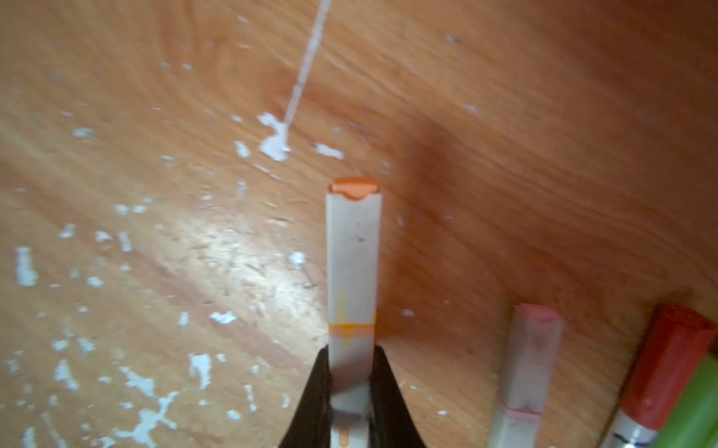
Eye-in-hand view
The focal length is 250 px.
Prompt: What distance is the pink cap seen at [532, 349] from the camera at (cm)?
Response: approx. 9.2 centimeters

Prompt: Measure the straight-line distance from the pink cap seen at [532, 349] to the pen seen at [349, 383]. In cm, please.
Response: approx. 7.0 centimeters

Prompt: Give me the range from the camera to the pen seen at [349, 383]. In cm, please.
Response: approx. 7.3 centimeters

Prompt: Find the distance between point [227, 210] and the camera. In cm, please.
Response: approx. 10.4 centimeters

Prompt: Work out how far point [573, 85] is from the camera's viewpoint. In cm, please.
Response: approx. 8.2 centimeters

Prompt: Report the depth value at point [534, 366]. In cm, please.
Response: approx. 9.3 centimeters

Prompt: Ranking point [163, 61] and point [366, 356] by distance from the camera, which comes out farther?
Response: point [163, 61]

